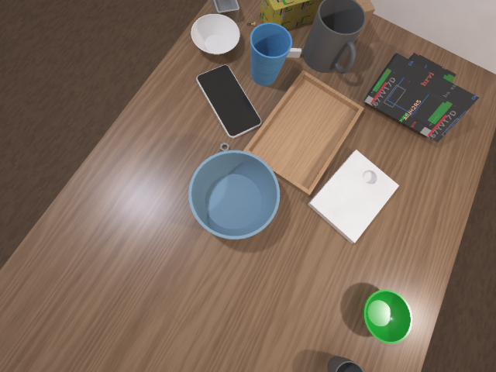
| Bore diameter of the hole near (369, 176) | 2.9cm |
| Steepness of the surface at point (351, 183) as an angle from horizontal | 0 degrees |
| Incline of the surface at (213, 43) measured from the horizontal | 0 degrees |
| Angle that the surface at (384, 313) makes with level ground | 0 degrees |
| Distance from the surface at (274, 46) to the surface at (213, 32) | 14.9cm |
